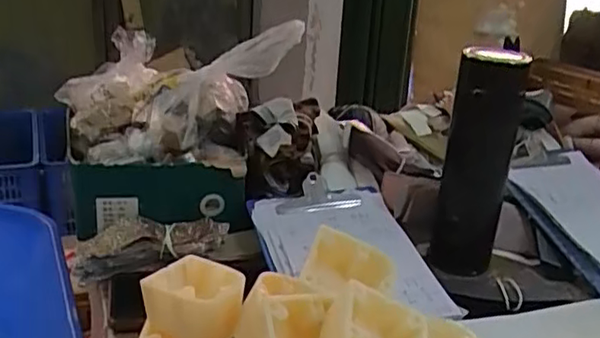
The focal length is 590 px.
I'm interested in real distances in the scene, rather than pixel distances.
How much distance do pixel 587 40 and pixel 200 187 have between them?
0.79 metres

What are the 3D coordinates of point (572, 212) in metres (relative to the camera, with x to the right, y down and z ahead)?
(0.315, 0.050, 0.688)

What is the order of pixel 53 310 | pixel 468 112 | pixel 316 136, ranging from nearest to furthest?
pixel 468 112
pixel 316 136
pixel 53 310

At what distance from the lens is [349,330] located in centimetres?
29.9

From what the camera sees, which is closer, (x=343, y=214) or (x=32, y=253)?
(x=343, y=214)

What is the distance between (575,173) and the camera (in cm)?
75.3

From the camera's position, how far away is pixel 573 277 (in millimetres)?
636

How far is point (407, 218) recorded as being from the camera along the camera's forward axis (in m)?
0.65

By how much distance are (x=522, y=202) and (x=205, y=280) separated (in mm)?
444

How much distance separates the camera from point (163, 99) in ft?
2.24

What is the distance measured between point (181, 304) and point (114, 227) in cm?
22.8

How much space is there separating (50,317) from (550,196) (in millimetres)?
672

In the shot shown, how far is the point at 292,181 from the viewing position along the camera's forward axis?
670 mm

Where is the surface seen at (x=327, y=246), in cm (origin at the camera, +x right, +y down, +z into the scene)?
(1.7, 5.0, 38.2)

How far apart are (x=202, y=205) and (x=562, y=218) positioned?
40.3 cm

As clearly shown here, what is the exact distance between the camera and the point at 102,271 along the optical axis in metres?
0.56

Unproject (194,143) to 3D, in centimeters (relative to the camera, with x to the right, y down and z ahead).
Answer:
(-11.7, -2.8, 65.8)

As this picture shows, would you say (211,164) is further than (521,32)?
No

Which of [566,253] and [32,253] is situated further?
[32,253]

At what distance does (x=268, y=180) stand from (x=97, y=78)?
0.884ft

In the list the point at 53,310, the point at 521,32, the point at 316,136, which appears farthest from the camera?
the point at 521,32

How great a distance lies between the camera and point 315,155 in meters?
0.69

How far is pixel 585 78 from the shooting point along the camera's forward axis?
0.94 metres
